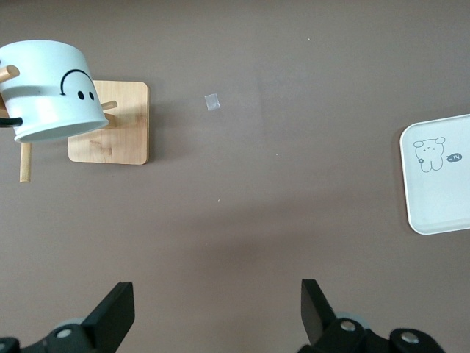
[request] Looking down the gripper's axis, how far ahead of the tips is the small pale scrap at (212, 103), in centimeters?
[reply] 40.5 cm
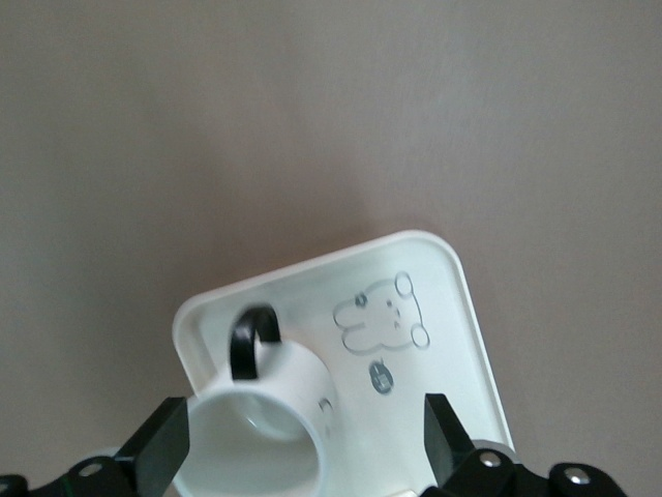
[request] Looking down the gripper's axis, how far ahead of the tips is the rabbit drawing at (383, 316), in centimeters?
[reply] 13.1 cm
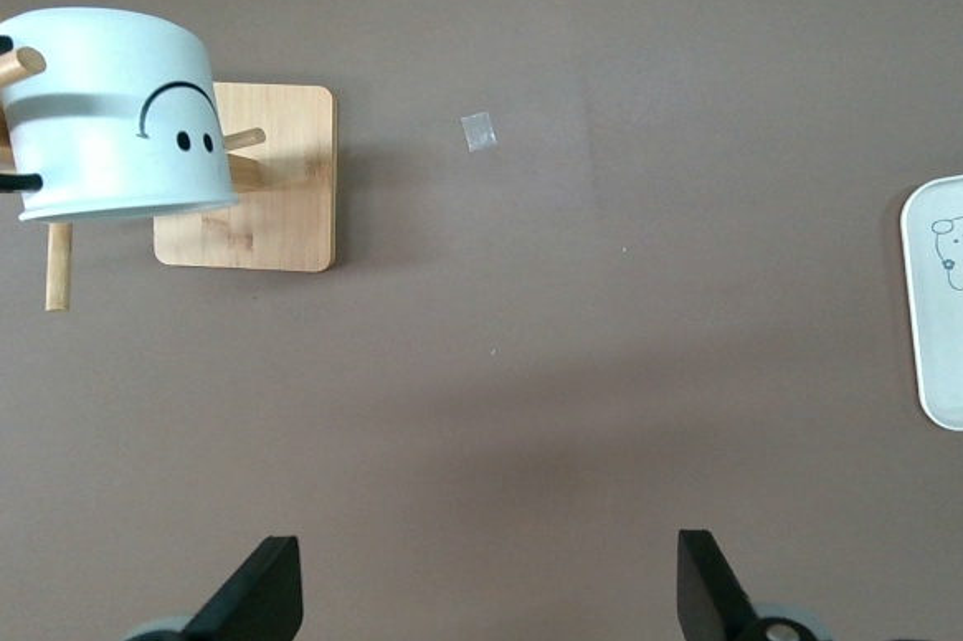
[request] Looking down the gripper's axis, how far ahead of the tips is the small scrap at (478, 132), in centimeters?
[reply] 40.5 cm
